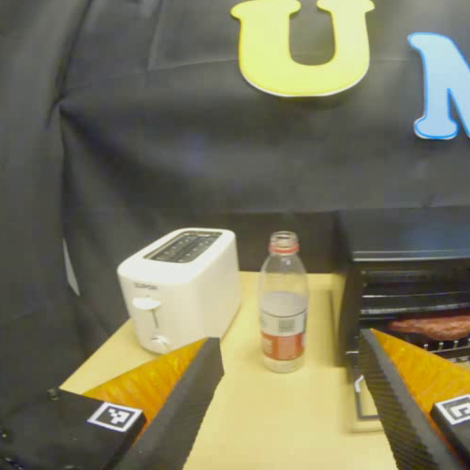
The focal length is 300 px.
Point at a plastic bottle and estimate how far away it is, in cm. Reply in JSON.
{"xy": [285, 276], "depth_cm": 34.5}
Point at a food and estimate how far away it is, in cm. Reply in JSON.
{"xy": [447, 328], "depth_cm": 33.4}
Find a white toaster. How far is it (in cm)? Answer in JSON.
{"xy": [181, 281], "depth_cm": 35.5}
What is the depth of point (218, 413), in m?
0.290
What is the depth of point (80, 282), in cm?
77.2
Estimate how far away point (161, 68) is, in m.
0.643
